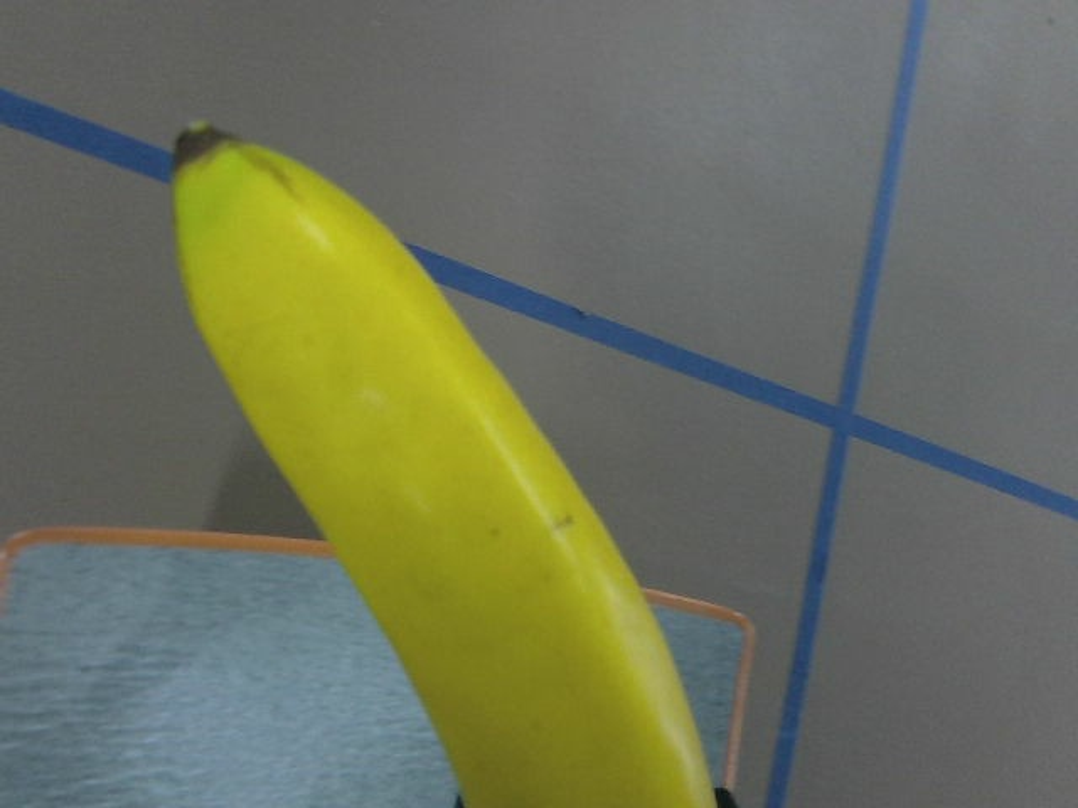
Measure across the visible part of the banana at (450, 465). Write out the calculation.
Physical span ≈ 3.7 cm
Edges: (326, 537), (531, 420)
Span in the image = √((531 - 326)² + (537 - 420)²) = 236 px
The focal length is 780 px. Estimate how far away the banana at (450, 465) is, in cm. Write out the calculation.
Distance = focal length × physical span / span in the image = 780 × 3.7 / 236 = 12.2 cm
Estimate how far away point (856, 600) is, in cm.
34.2
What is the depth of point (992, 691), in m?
0.37
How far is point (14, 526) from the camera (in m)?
0.23
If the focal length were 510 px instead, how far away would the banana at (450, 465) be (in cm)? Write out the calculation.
Distance = focal length × physical span / span in the image = 510 × 3.7 / 236 = 8.0 cm
